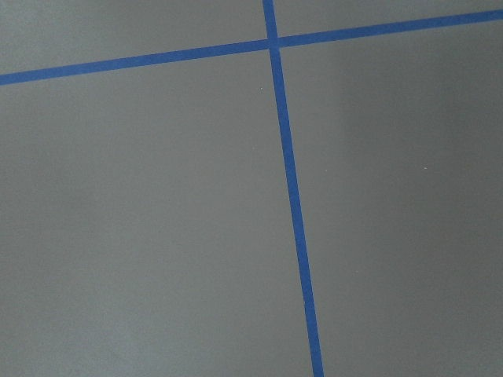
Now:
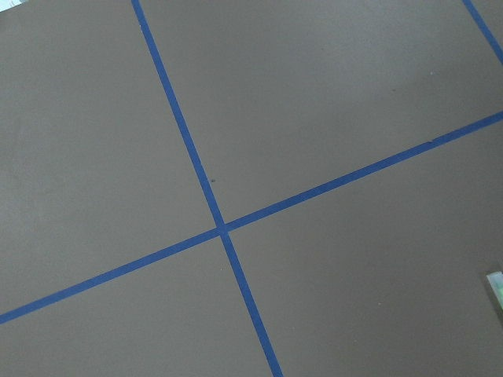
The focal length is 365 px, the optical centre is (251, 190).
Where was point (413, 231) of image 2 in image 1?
[485, 102]
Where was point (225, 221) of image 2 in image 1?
[279, 35]
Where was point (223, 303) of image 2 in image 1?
[255, 125]
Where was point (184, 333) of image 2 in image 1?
[204, 146]
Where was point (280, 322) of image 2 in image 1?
[312, 160]
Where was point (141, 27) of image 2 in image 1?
out of view
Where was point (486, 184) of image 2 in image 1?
out of view
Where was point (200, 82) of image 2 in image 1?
out of view
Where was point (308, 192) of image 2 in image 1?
[383, 25]
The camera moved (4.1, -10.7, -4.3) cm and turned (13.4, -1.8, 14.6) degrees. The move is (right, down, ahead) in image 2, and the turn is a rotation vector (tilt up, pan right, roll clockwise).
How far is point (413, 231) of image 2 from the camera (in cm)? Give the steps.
Same point in image 1: (485, 102)
Lens distortion: small
With the camera's turn undone = (485, 102) rotated by (-13.4, 1.8, -14.6) degrees = (472, 132)
Disparity in y = 132 - 231 = -99 px
Pixels from centre = 132 - 190 = -58 px
Depth = (focal length * move down - pixels from centre * move ahead) / disparity = (365 * (-10.7) - (-58) * (-4.3)) / (-99) = (-3905.5 - 249.4) / (-99) = -4154.9 / (-99) = 42.0 cm
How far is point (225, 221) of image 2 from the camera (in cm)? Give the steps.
Same point in image 1: (279, 35)
Lens distortion: small
With the camera's turn undone = (279, 35) rotated by (-13.4, 1.8, -14.6) degrees = (261, 124)
Disparity in y = 124 - 221 = -97 px
Pixels from centre = 124 - 190 = -66 px
Depth = (focal length * move down - pixels from centre * move ahead) / disparity = (365 * (-10.7) - (-66) * (-4.3)) / (-97) = (-3905.5 - 283.8) / (-97) = -4189.3 / (-97) = 43.2 cm
